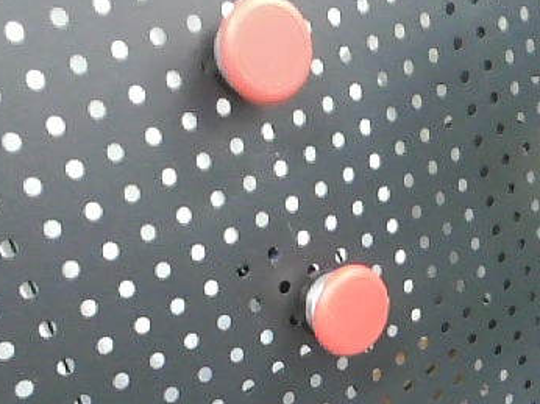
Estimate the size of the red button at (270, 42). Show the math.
Physical span ≈ 3.8 cm
Edge pixels: (229, 84), (301, 12)
Span in pixels = √((301 − 229)² + (84 − 12)²) = 102 px
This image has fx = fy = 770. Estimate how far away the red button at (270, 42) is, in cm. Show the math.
Depth = focal length × physical span ÷ span in pixels = 770 × 3.8 ÷ 102 = 28.7 cm
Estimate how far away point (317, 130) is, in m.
0.320
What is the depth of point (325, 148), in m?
0.324
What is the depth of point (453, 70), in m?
0.357
